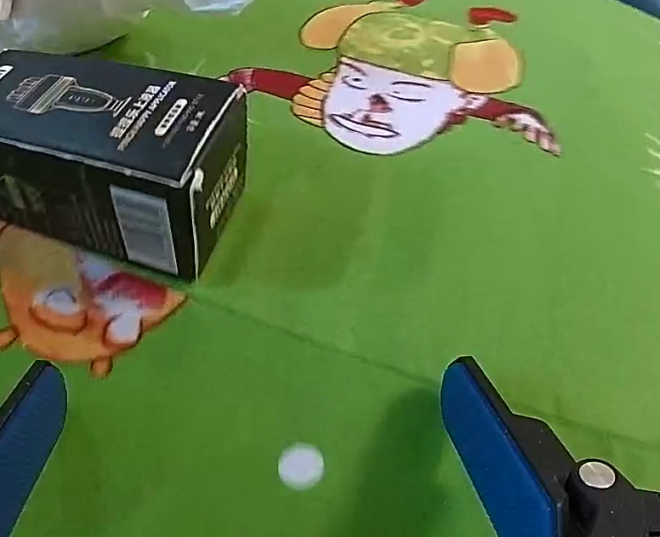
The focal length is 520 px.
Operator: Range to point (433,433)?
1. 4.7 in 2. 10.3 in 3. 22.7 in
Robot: 1.
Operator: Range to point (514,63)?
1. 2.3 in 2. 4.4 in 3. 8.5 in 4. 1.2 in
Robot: 3.
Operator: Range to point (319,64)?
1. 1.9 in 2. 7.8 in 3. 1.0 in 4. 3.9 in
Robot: 2.
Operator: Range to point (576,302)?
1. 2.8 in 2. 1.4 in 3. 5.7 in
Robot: 3.
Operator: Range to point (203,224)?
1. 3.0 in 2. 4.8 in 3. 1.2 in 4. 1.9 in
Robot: 2.
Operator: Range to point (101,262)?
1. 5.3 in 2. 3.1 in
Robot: 1.
